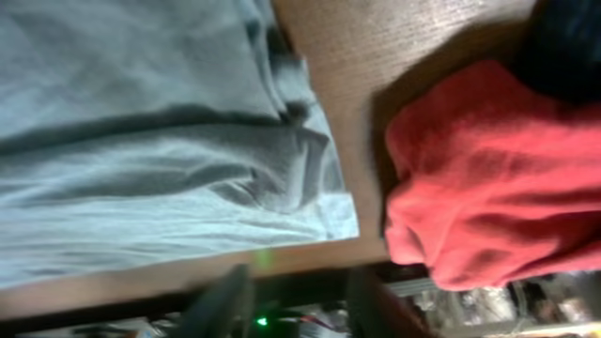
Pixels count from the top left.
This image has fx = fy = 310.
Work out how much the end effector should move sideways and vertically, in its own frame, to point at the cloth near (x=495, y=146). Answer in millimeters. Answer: You'd move 66 mm to the right and 35 mm up.
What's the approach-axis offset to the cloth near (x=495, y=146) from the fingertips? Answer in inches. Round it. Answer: 1 in.
